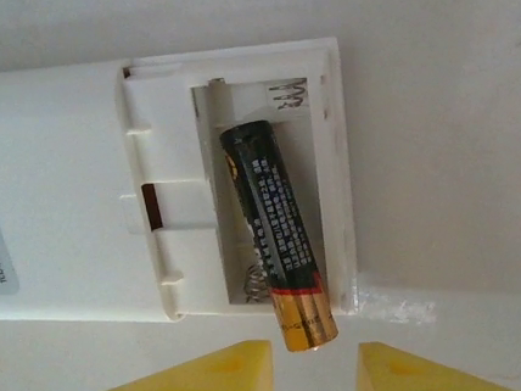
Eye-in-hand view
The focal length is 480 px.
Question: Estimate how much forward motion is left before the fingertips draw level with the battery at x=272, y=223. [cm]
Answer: 0.8 cm

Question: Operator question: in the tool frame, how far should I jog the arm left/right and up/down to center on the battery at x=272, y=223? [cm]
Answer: Left: 0.8 cm, then up: 2.7 cm

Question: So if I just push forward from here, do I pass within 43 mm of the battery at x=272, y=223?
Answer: Yes

